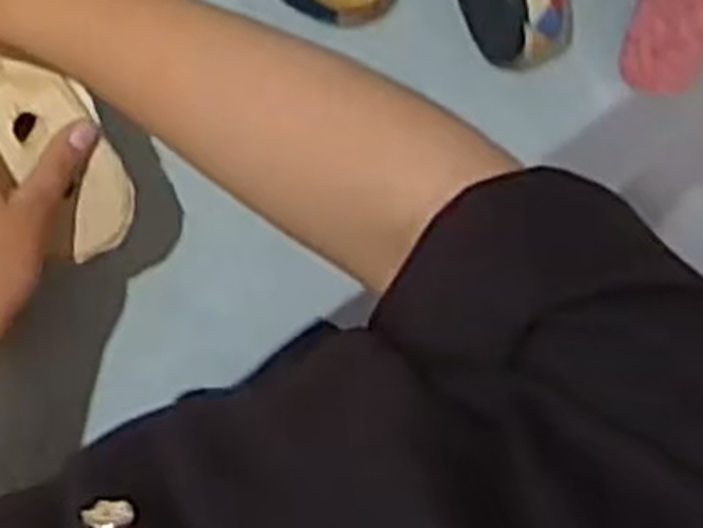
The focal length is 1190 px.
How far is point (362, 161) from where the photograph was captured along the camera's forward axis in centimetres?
42.0

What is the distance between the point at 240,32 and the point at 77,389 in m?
0.25

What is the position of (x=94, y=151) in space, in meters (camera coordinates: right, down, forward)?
(-0.124, -0.054, 0.565)

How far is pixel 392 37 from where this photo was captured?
697 millimetres

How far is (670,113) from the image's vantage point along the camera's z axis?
43.58 inches

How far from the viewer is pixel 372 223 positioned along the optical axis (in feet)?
1.38

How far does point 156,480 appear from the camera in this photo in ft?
1.14

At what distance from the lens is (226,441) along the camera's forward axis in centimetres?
36.5

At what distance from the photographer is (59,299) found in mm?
635

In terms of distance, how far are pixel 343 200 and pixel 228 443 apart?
0.342 ft

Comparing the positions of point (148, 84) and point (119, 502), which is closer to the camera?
point (119, 502)

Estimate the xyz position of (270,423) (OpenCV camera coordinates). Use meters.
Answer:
(-0.026, 0.050, 0.373)

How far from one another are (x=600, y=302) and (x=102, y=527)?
159mm

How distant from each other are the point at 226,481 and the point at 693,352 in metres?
0.14

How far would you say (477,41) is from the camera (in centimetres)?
69.0

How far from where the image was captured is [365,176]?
0.42 metres

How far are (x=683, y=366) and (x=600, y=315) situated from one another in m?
0.03

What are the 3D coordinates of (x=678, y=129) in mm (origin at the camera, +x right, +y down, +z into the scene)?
(283, -116, 1112)

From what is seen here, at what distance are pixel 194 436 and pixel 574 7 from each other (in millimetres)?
434
